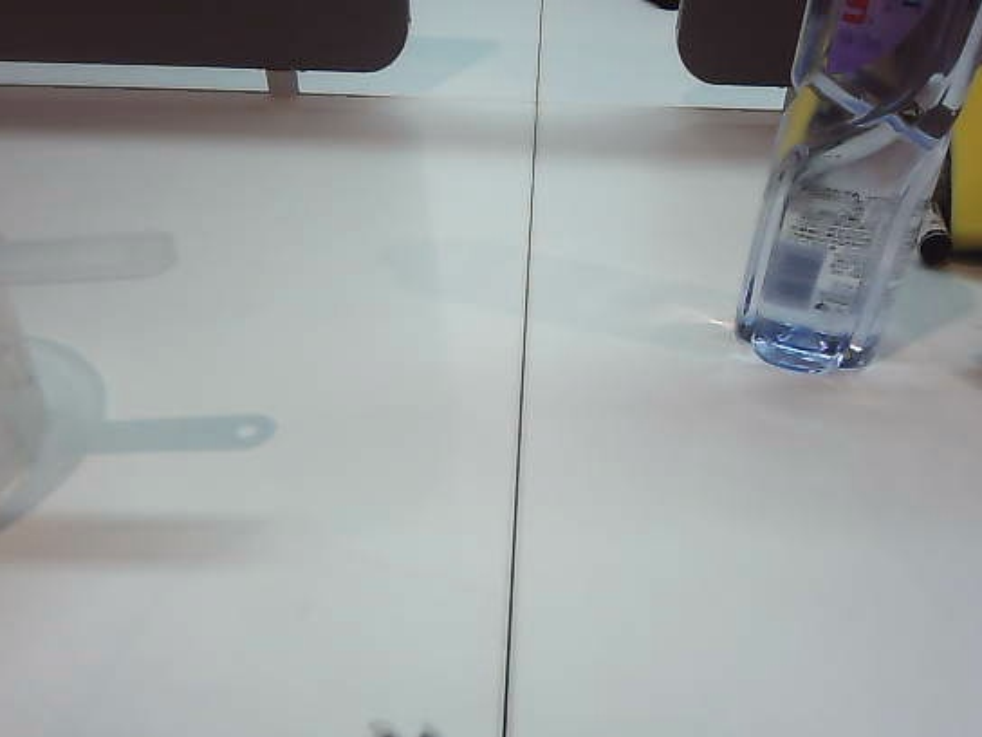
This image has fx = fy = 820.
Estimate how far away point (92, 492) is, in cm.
29.8
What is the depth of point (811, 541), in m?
0.288
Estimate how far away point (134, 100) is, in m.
0.639
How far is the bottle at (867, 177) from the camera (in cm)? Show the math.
Real size ≈ 5.7 cm
Edge pixels: (782, 153), (930, 195)
Size in the image = sqrt((930 - 782)^2 + (195 - 153)^2) = 154 px
Distance = focal length * real size / size in the image = 820 * 5.7 / 154 = 30.4 cm
